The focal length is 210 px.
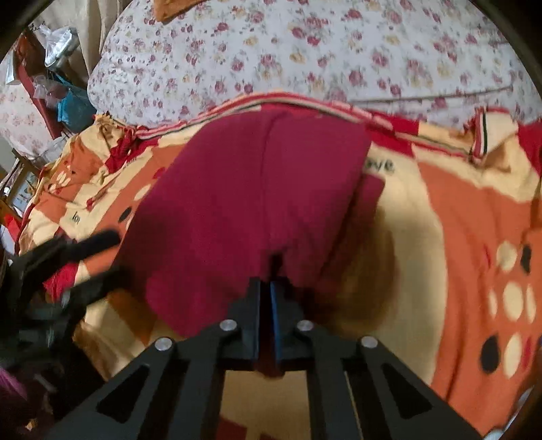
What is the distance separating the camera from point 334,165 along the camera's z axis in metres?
0.14

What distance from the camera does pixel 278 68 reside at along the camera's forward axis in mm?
279

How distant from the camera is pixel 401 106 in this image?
23.1 centimetres

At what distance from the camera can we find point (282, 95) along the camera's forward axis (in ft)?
0.97

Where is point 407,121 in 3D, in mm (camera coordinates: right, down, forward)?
(227, -173, 232)

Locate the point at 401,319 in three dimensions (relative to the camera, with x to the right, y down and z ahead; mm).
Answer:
(103, 65, 118)

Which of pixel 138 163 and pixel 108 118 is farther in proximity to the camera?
pixel 108 118

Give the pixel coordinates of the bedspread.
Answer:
(474, 210)

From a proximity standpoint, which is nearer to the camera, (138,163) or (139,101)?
(138,163)

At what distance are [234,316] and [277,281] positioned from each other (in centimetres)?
3.7

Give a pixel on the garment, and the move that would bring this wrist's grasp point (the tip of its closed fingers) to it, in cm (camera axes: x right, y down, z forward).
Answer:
[244, 189], offset (-1.4, -6.8, 2.3)

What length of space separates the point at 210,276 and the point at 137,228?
75 mm

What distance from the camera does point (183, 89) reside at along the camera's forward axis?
37.0 centimetres

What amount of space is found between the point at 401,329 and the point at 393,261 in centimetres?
5.7

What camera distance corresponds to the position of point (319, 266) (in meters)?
0.12

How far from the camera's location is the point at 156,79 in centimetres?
39.0

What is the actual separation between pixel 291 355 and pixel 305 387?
0.278 ft

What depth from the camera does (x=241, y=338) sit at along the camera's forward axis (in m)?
0.08

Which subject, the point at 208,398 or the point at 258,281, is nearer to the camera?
the point at 208,398
